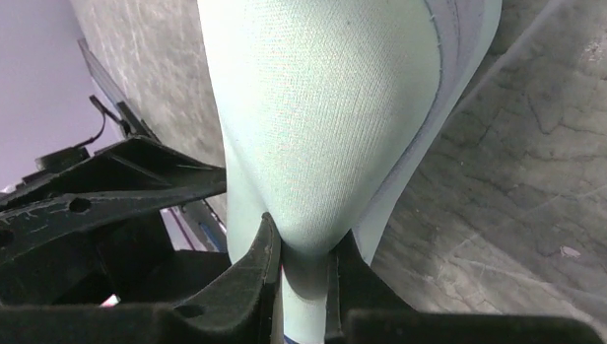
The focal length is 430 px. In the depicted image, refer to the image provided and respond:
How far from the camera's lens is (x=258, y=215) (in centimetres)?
15.1

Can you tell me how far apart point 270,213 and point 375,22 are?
2.54 inches

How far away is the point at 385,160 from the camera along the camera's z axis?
0.104m

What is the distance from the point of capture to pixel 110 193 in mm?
221

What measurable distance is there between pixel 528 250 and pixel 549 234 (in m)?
0.010

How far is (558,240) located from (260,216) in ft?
0.302

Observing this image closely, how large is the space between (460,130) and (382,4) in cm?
5.1

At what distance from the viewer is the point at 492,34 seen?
98mm

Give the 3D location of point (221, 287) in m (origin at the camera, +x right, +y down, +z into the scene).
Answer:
(-0.017, 0.023, 0.088)

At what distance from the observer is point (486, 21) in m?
0.095

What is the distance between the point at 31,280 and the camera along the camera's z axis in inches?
8.87

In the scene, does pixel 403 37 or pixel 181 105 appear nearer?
pixel 403 37

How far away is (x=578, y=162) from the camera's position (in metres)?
0.096

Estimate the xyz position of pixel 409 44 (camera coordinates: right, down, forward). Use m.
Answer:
(0.022, -0.027, 0.088)

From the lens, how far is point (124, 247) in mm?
268

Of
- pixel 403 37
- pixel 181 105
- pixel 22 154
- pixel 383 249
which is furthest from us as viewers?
pixel 22 154

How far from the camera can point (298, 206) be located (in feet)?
0.381

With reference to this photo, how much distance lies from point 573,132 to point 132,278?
0.255m

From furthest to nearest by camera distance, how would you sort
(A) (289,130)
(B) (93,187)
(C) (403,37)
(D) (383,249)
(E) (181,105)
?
1. (E) (181,105)
2. (B) (93,187)
3. (D) (383,249)
4. (A) (289,130)
5. (C) (403,37)

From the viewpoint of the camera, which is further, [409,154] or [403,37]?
[409,154]

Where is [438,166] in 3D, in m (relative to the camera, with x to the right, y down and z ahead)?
(0.044, -0.002, 0.137)

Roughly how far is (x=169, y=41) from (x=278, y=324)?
0.905ft
